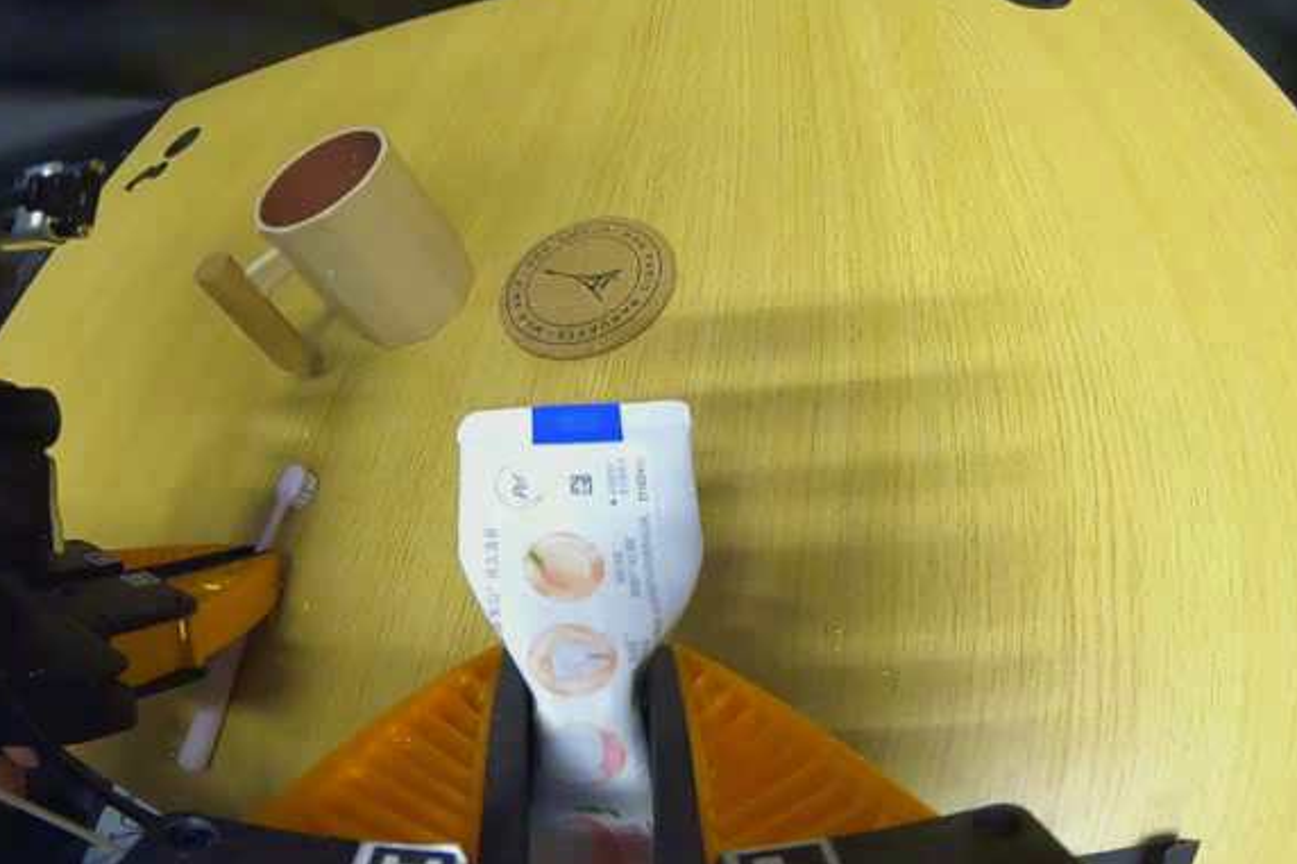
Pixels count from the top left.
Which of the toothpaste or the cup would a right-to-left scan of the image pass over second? the cup
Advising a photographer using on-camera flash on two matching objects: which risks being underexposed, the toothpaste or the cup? the cup
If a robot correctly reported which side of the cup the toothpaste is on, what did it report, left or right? right
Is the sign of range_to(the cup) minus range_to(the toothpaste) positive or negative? positive
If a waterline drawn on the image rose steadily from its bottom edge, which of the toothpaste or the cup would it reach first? the toothpaste
